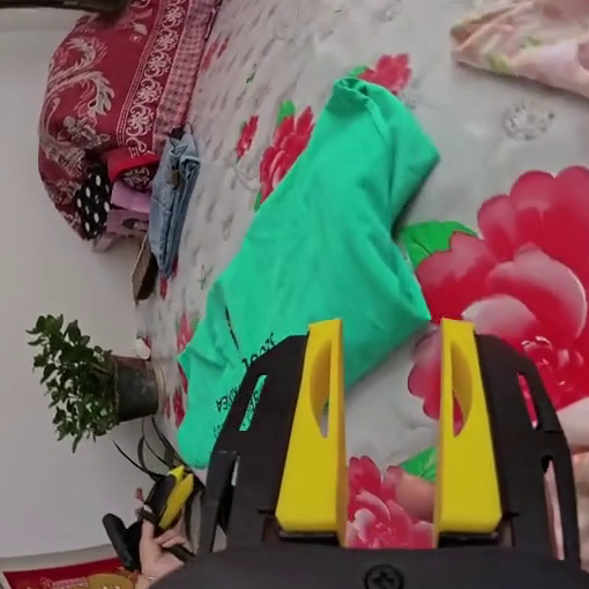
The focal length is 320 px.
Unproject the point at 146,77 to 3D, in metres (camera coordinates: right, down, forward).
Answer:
(-0.681, -0.921, 1.188)

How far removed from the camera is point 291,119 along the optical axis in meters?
0.471

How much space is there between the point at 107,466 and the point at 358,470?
1592 millimetres

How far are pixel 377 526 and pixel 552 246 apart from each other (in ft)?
0.996

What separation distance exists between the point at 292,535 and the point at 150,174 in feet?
4.531

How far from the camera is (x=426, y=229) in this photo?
9.75 inches

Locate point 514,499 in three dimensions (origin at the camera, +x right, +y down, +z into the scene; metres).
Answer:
(0.044, 0.043, 0.048)

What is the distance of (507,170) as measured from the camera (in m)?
0.188

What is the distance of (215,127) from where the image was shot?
84.2 cm

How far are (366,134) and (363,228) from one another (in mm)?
100

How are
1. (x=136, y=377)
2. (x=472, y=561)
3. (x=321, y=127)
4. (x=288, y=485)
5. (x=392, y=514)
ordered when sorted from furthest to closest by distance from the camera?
(x=136, y=377) → (x=321, y=127) → (x=392, y=514) → (x=288, y=485) → (x=472, y=561)

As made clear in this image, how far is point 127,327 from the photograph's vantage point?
165.9cm

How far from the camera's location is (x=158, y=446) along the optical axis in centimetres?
150.2

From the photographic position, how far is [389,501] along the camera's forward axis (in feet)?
0.849

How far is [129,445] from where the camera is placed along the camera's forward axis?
141.2 centimetres

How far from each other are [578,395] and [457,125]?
22.5 cm

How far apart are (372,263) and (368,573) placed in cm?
23.1

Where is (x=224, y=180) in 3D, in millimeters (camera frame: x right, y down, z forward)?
(-159, -246, 695)

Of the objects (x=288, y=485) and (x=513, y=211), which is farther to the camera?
(x=513, y=211)

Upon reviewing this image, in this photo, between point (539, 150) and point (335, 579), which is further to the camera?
point (539, 150)

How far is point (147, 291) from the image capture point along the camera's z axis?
1415 millimetres

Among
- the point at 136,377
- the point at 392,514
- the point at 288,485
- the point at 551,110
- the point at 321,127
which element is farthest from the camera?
the point at 136,377

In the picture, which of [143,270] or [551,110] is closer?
[551,110]
